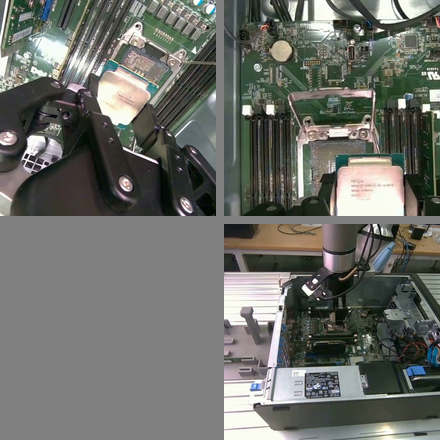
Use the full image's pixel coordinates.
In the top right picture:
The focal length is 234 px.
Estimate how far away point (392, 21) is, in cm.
23.3
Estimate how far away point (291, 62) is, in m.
0.222
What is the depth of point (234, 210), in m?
0.209
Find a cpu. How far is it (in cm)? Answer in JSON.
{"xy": [367, 197], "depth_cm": 14.3}
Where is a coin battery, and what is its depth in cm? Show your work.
Location: (282, 51)
Endpoints: (273, 42), (291, 60)
Apparent size = sqrt((291 - 273)**2 + (60 - 42)**2) = 25 px
Physical size ~ 2.3 cm
Depth = focal length * physical size / apparent size = 234 * 2.3 / 25 = 21.5 cm
